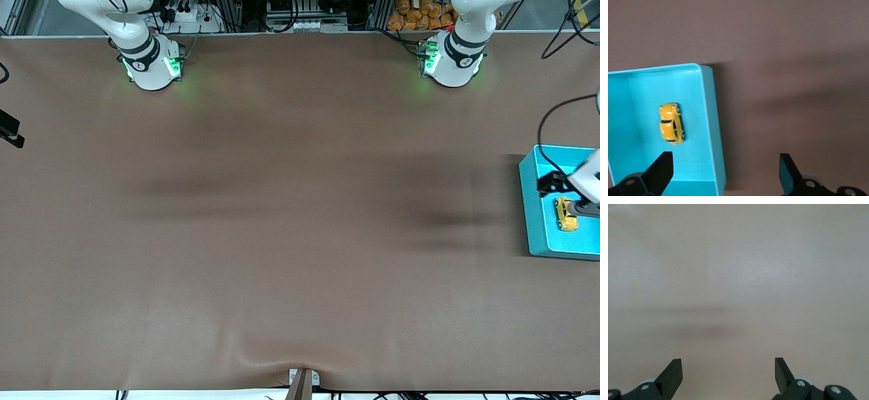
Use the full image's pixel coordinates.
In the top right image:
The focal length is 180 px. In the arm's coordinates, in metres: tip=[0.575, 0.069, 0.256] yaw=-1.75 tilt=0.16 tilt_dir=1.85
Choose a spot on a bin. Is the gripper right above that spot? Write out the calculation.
Bin: pixel (709, 121)
Where the gripper would land: (750, 104)
Gap right in the picture ≈ -0.069 m
Gap up in the picture ≈ -0.014 m
Picture right, in the arm's axes = (cos(yaw), sin(yaw)) = (cos(-1.75), sin(-1.75)) = (-0.178, -0.984)
Picture up, in the arm's axes = (-sin(yaw), cos(yaw)) = (0.984, -0.178)
Move = gap right * picture right + gap up * picture up = -0.069 * (-0.178, -0.984) + (-0.014) * (0.984, -0.178) = (-0.001, 0.070) m
Target = tip + move = (0.575, 0.069) + (-0.001, 0.070) = (0.574, 0.139) m
Length of the move = sqrt((-0.001)^2 + 0.070^2) = 0.070 m
Lined up (within 0.02 m)? 0.070 >= 0.02, so no
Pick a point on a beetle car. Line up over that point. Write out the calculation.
Beetle car: pixel (671, 123)
Where the gripper would land: (750, 104)
Gap right in the picture ≈ -0.182 m
Gap up in the picture ≈ -0.042 m
Picture right, in the arm's axes = (cos(yaw), sin(yaw)) = (cos(-1.75), sin(-1.75)) = (-0.178, -0.984)
Picture up, in the arm's axes = (-sin(yaw), cos(yaw)) = (0.984, -0.178)
Move = gap right * picture right + gap up * picture up = -0.182 * (-0.178, -0.984) + (-0.042) * (0.984, -0.178) = (-0.009, 0.187) m
Target = tip + move = (0.575, 0.069) + (-0.009, 0.187) = (0.566, 0.256) m
Length of the move = sqrt((-0.009)^2 + 0.187^2) = 0.187 m
Lined up already (within 0.02 m)? 0.187 >= 0.02, so no
